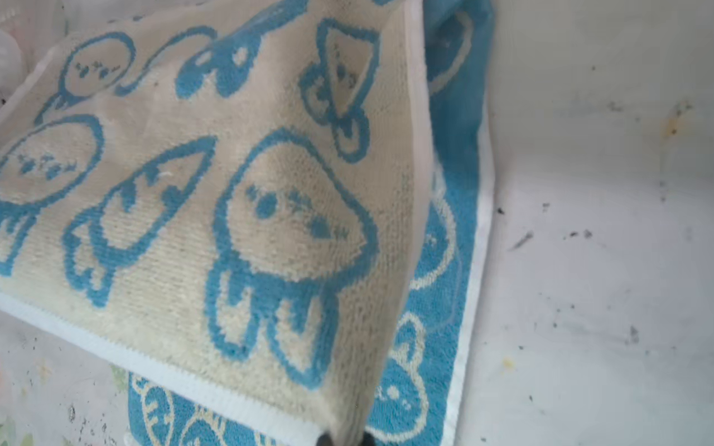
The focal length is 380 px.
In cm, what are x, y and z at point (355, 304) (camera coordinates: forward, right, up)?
(9.8, -0.1, -2.0)

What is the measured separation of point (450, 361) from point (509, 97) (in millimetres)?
110

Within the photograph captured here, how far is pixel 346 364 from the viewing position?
92 mm

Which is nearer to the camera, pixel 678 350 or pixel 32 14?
pixel 678 350

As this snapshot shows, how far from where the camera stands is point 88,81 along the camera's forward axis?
8.62 inches

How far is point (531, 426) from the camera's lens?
15.8 centimetres

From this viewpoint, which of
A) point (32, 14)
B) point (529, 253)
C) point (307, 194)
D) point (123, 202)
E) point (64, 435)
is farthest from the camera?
point (64, 435)

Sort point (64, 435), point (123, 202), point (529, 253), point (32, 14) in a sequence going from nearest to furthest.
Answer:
point (123, 202) → point (529, 253) → point (32, 14) → point (64, 435)

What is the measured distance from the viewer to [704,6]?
128mm

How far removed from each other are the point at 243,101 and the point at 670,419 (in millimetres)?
189

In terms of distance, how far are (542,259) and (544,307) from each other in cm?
1.8

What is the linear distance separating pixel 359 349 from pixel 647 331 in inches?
4.50

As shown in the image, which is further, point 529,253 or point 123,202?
point 529,253

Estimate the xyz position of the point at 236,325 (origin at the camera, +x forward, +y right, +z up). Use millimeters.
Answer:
(102, -34, -27)

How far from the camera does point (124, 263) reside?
122 mm

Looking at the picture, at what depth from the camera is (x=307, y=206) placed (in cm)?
10.9

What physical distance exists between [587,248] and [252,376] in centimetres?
12.9

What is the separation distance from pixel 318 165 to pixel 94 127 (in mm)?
117

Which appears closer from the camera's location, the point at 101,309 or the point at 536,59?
the point at 101,309

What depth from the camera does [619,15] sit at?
13.9 centimetres

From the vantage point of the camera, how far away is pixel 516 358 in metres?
0.160

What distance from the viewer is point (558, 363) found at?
5.99 inches

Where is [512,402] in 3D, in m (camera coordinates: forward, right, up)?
(0.161, 0.067, -0.073)
